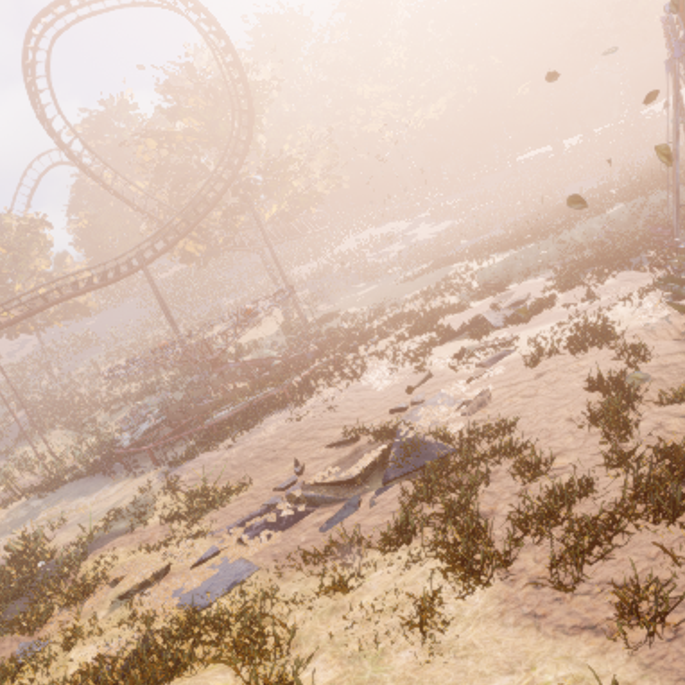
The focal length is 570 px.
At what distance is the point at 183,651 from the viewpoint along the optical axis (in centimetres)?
827

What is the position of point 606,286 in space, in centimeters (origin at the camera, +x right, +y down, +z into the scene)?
(951, -192, 2094)

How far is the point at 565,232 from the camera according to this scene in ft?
101

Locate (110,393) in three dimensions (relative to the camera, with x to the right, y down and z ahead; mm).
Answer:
(-19176, 4422, 47313)

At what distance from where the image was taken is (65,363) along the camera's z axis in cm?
6258

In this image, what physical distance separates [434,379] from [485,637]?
12117 millimetres

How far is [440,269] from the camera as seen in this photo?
40.4 meters

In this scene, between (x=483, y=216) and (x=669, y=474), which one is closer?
(x=669, y=474)

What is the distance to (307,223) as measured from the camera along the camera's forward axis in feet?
189

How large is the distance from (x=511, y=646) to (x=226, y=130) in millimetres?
43580

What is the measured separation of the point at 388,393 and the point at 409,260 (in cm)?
3539

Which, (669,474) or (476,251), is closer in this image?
(669,474)

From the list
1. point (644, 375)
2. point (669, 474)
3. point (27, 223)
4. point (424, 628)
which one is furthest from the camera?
point (27, 223)

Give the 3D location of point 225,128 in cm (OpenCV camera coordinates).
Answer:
(-841, -1509, 4330)

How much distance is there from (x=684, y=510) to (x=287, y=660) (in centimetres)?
560

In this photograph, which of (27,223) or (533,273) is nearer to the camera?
(533,273)

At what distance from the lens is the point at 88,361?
60.6 metres

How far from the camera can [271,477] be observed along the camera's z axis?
15.8 meters

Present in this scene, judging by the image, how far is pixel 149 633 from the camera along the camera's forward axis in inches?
363

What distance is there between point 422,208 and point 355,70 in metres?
18.6

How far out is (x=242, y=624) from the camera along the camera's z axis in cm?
885

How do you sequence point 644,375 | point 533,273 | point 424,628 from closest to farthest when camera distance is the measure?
point 424,628 < point 644,375 < point 533,273

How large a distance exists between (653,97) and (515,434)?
831 centimetres
